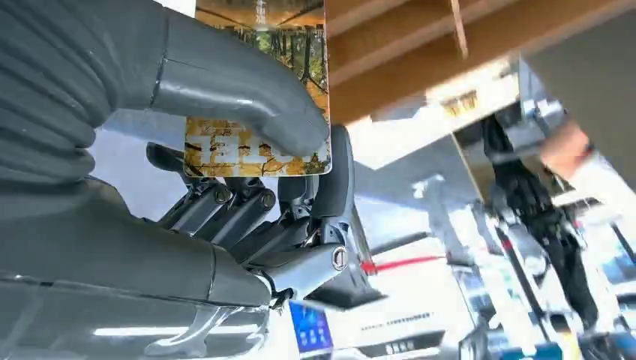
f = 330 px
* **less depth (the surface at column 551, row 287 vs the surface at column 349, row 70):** the surface at column 349, row 70
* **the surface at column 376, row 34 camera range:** 205 mm
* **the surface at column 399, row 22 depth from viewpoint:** 201 mm
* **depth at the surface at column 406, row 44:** 200 mm
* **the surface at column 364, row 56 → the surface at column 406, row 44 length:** 27 mm
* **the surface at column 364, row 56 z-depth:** 204 mm
